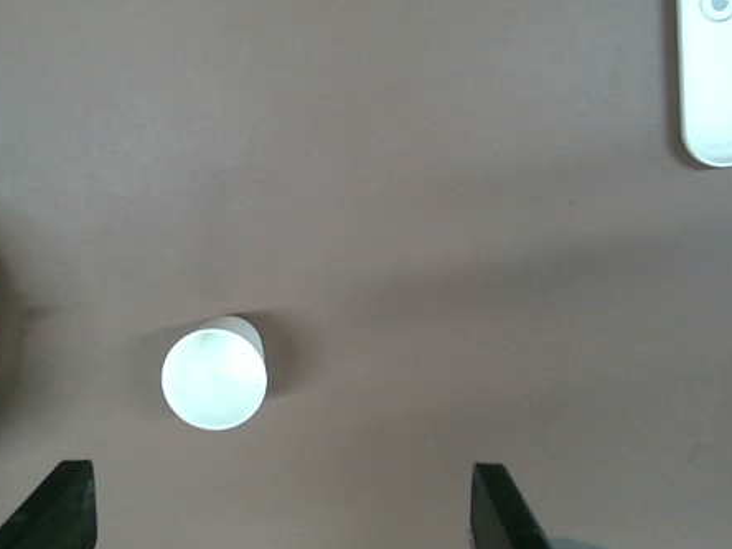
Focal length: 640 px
The separation between the fingertips and the white cup near (213, 376) measures 323mm.
